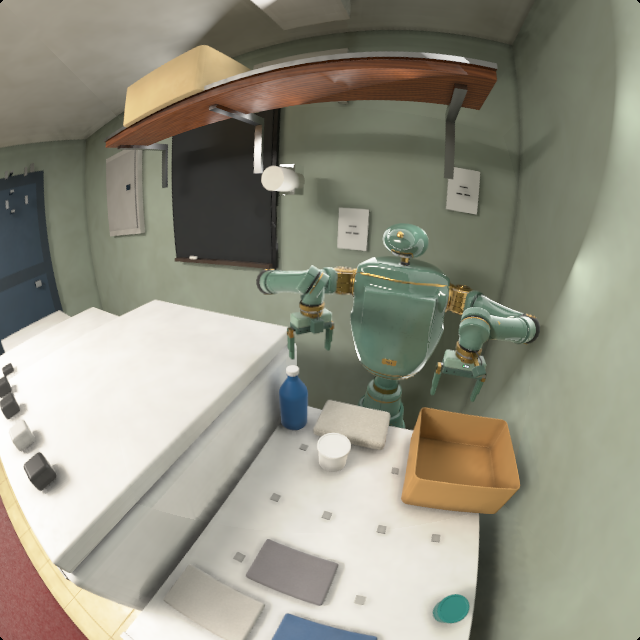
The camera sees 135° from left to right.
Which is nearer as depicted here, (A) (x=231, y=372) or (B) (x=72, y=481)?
(B) (x=72, y=481)

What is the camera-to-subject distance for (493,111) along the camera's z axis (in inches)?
34.07

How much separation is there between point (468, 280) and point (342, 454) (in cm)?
107.3

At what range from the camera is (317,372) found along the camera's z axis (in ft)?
6.033

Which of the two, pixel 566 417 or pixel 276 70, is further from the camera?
pixel 276 70

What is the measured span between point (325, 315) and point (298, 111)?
1238 mm

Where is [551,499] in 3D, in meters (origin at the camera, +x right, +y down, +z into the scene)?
(0.604, 0.468, 0.409)

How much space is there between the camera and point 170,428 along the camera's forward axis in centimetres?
54.4

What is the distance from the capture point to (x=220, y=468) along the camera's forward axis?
26.24 inches

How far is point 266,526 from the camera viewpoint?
58.4 cm

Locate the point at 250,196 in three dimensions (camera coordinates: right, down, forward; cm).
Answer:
(-41.0, -72.9, 145.5)

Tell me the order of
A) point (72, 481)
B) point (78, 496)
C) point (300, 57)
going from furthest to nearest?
point (300, 57) → point (72, 481) → point (78, 496)

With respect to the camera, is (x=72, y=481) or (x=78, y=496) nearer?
(x=78, y=496)

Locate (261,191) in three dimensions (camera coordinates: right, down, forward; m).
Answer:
(-0.337, -0.740, 1.421)

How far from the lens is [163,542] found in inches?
16.82

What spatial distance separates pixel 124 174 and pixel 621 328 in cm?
301.8

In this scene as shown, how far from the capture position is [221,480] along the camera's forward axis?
0.674 m

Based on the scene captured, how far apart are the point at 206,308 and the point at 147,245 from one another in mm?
840

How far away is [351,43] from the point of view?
925 mm

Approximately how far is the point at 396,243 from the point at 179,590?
1.199 metres

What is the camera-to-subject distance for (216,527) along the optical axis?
0.558 metres

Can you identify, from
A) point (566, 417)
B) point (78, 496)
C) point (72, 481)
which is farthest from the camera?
point (566, 417)

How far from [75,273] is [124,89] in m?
2.153
